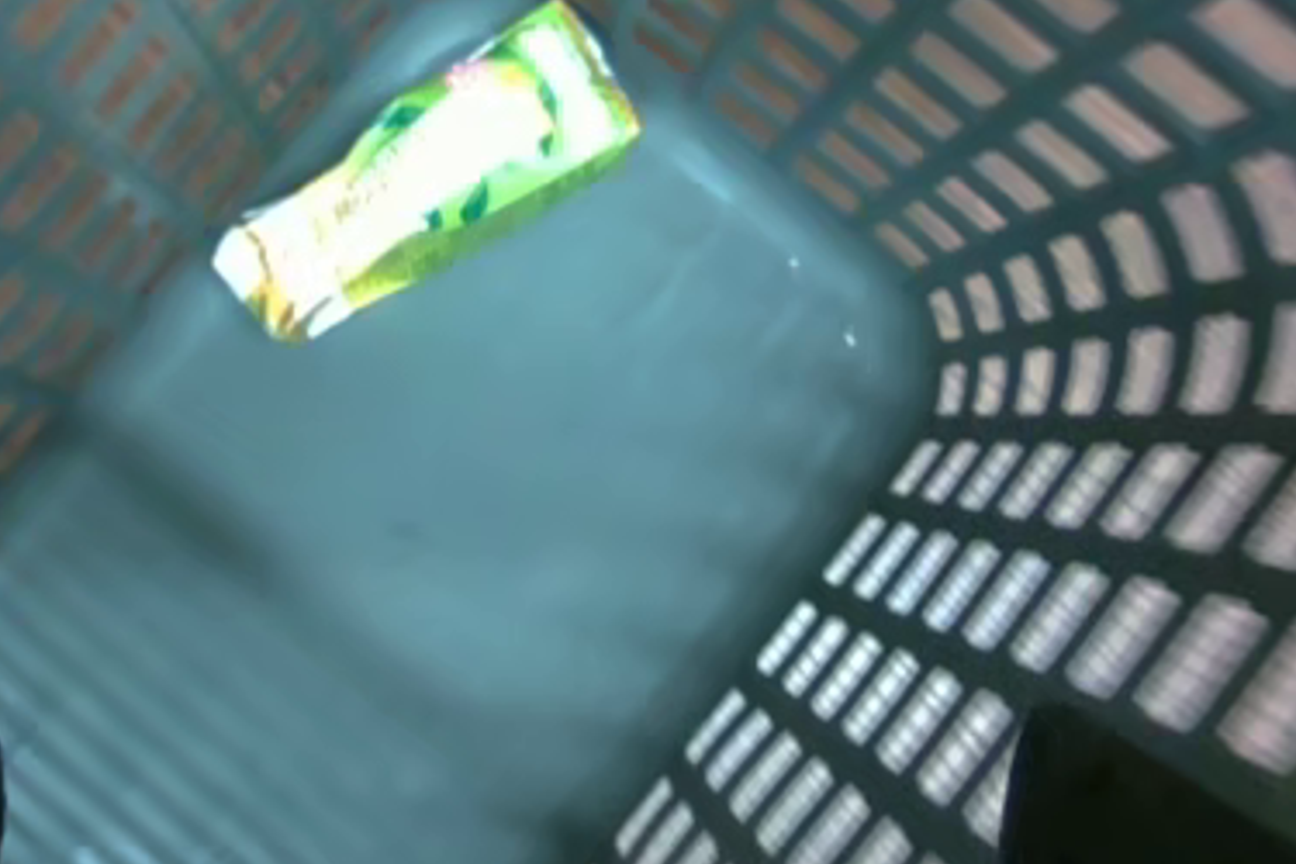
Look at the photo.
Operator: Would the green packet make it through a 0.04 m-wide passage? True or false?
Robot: False.
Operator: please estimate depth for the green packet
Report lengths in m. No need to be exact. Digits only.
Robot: 0.36
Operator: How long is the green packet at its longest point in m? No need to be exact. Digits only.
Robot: 0.14
